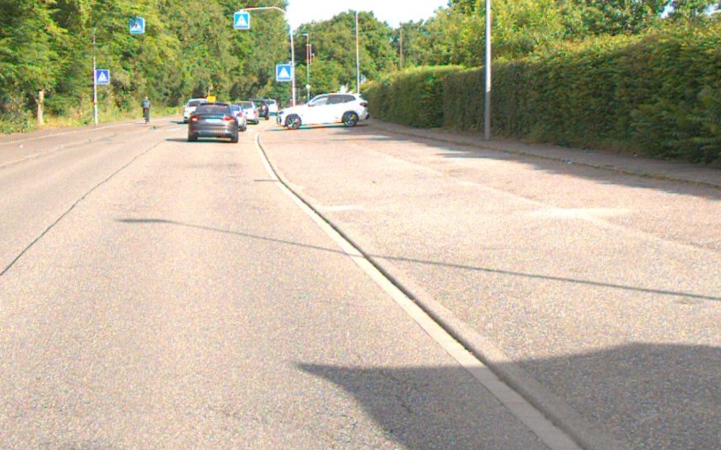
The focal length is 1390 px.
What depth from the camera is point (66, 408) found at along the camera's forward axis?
23.5ft

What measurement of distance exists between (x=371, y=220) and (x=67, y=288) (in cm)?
651

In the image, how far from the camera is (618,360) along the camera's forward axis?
27.8 ft

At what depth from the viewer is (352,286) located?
11795 mm

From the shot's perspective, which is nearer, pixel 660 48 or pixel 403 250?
pixel 403 250

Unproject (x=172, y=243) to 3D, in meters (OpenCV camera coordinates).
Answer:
(-2.03, 0.19, 15.02)

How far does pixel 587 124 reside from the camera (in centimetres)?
3193

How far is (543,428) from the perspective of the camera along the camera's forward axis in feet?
23.2

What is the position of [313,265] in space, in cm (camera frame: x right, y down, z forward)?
(-45, 36, 1328)

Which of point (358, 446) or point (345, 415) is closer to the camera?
point (358, 446)

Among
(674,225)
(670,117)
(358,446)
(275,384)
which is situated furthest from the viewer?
(670,117)

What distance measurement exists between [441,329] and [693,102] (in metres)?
16.4

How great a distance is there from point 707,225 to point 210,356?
26.5 ft

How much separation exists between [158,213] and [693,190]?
720 cm

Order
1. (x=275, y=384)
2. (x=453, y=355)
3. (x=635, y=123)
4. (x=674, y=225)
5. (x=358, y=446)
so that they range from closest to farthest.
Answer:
1. (x=358, y=446)
2. (x=275, y=384)
3. (x=453, y=355)
4. (x=674, y=225)
5. (x=635, y=123)

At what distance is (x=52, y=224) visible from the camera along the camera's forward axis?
17.6m

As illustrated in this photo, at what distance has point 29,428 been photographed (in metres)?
6.70

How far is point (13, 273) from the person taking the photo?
41.3ft

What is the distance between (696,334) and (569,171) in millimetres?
15882

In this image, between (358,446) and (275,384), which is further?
(275,384)

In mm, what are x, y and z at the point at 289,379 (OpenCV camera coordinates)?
(-401, 831, 7961)

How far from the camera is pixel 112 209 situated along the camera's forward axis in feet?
65.1

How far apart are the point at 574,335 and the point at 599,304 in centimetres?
113
